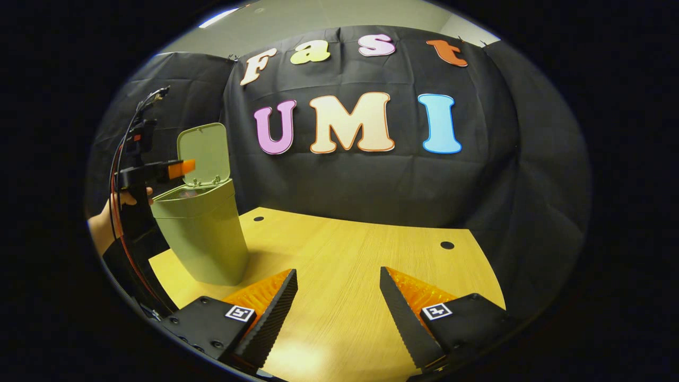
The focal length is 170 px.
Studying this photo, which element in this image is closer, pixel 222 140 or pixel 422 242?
pixel 222 140

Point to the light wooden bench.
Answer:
[350,254]

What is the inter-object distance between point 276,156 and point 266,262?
57.4 cm

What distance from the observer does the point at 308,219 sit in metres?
0.734

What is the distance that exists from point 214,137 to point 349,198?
1.839 ft

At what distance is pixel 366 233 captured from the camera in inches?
23.77

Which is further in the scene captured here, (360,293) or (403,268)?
(403,268)

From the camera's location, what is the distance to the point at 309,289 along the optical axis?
0.355 m

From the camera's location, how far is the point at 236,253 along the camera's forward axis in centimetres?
37.7

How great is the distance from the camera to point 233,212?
38.3cm

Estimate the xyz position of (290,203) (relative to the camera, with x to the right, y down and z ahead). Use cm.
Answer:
(-22.1, -2.2, 84.0)

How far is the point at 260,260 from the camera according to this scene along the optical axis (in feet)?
1.500

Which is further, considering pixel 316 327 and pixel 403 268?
pixel 403 268

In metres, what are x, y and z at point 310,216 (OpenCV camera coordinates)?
(-0.113, 0.042, 0.774)

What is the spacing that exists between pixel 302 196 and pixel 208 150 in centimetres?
49.2

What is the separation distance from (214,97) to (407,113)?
125.0cm

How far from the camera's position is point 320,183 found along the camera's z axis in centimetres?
74.5

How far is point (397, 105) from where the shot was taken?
53.0cm
